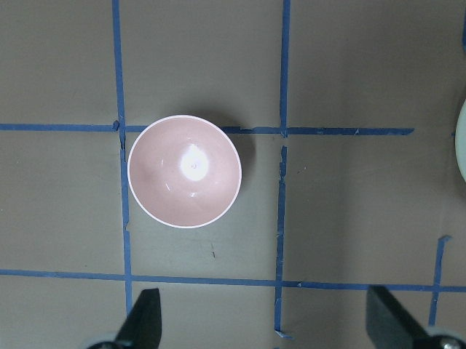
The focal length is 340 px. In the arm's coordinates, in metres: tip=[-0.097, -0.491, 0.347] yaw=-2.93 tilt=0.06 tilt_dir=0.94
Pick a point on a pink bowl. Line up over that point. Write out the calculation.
Pink bowl: pixel (185, 171)
Where the gripper would land: (254, 179)
Gap right in the picture ≈ -0.102 m
Gap up in the picture ≈ 0.014 m
Picture right, in the arm's axes = (cos(yaw), sin(yaw)) = (cos(-2.93), sin(-2.93)) = (-0.978, -0.210)
Picture up, in the arm's axes = (-sin(yaw), cos(yaw)) = (0.210, -0.978)
Move = gap right × picture right + gap up × picture up = -0.102 × (-0.978, -0.210) + 0.014 × (0.210, -0.978) = (0.103, 0.008) m
New position = tip + move = (-0.097, -0.491) + (0.103, 0.008) = (0.006, -0.483) m
Length of the move = √(0.103² + 0.008²) = 0.103 m
Lined up already (within 0.02 m)? 0.103 ≥ 0.02, so no
